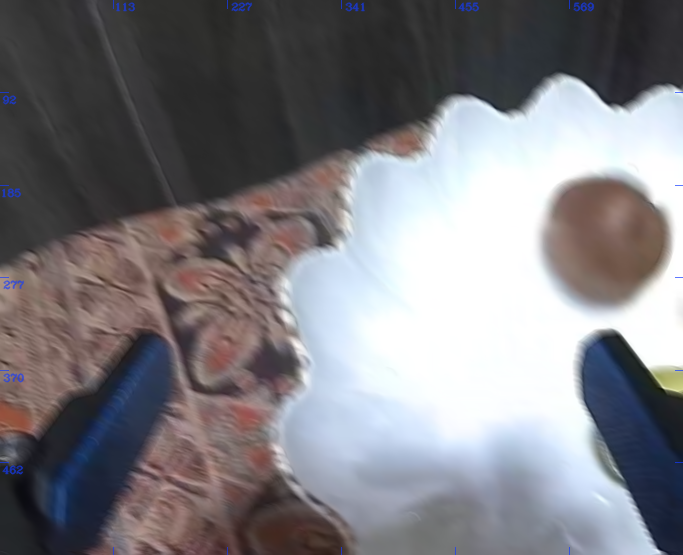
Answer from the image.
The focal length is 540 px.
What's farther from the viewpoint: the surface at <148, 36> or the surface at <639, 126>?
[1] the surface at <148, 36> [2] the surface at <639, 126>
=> 1
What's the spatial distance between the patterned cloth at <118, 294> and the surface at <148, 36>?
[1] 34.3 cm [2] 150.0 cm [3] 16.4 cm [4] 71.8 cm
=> 3
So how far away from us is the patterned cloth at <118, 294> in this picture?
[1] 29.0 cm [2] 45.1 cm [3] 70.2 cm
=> 1
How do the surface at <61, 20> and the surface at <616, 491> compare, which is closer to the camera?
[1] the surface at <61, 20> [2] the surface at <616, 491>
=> 2
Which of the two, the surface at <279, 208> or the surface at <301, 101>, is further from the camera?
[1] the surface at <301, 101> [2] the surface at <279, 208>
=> 1
